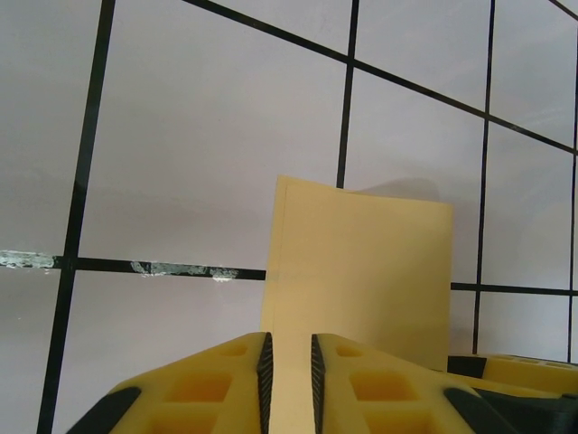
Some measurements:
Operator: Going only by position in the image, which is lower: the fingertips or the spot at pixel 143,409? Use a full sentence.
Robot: The spot at pixel 143,409 is lower in the image.
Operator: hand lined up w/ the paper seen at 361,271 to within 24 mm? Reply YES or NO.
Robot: NO
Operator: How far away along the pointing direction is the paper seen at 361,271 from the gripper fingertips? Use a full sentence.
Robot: Counting only the direction the gripper points, the paper seen at 361,271 is ahead of the jaw tips by 67 mm.
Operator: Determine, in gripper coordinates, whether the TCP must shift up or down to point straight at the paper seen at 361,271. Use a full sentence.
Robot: In the gripper frame, pointing straight at the paper seen at 361,271 requires the gripper to move down.
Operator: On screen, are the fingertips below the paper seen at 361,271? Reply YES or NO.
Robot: YES.
